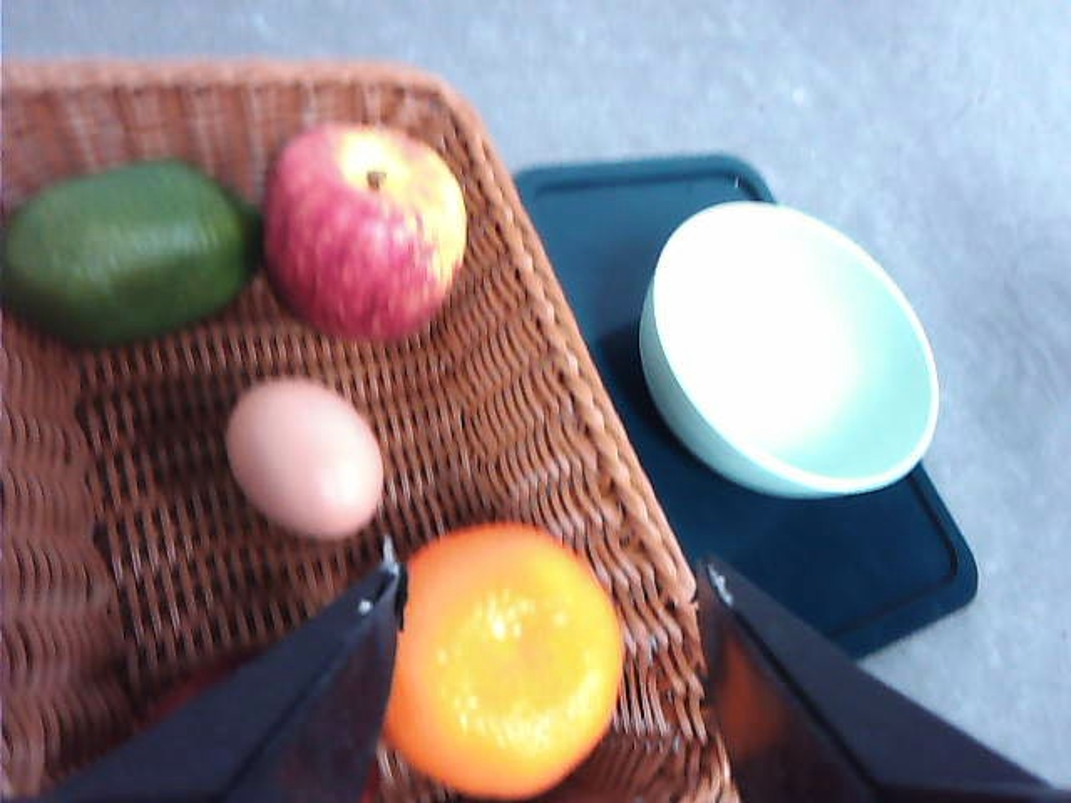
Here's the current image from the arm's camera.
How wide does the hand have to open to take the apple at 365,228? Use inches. About 2.7in.
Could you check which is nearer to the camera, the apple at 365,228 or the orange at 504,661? The orange.
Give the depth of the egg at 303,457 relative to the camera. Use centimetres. About 23.9cm.
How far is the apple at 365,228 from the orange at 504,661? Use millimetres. About 143mm.
